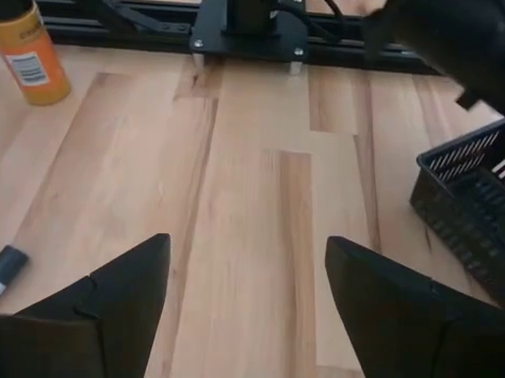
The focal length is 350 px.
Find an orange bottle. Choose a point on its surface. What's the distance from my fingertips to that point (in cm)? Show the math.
Where the fingertips would meet: pixel (256, 247), depth: about 10.9 cm
Orange bottle: pixel (7, 12), depth: about 27.4 cm
Ahead = object depth - fingertip depth = 27.4 - 10.9 = 16.5 cm
Right of the fingertips: about -18.2 cm
Down from the fingertips: about -15.9 cm
Total distance = sqrt(ahead^2 + right^2 + down^2) = sqrt(16.5^2 + (-18.2)^2 + (-15.9)^2) = 29.3 cm
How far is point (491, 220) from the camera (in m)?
0.277
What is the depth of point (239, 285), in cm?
24.9
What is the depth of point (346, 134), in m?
0.330
